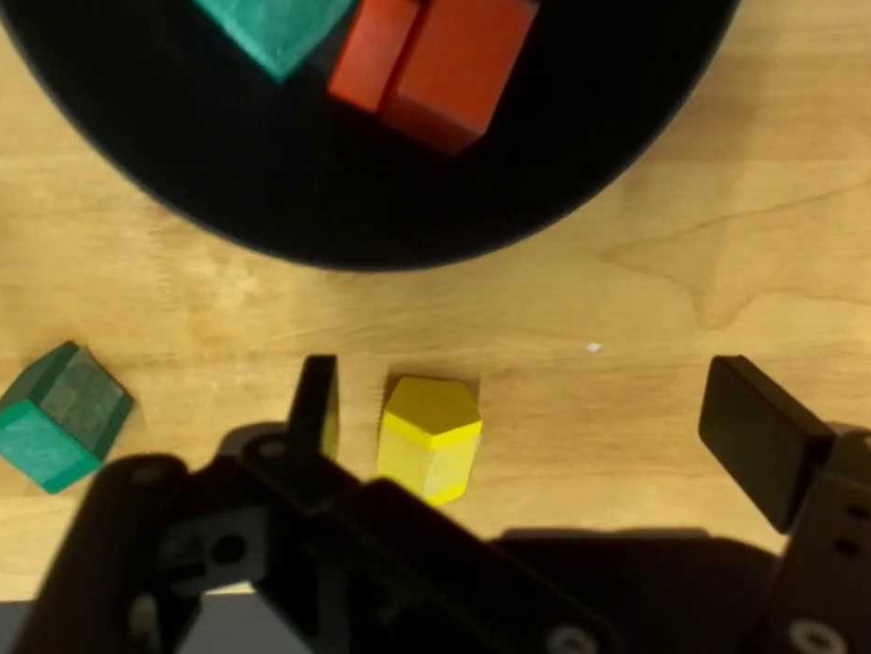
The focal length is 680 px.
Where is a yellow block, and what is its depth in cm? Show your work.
Position in the image: (429, 442)
Edges: (379, 431), (476, 449)
Size in pixels = √((476 − 379)² + (449 − 431)²) = 99 px
Physical size ≈ 3.9 cm
Distance = focal length × physical size / size in pixels = 680 × 3.9 / 99 = 26.8 cm
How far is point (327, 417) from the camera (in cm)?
13.0
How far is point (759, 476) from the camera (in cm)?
13.7
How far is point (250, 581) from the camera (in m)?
0.12
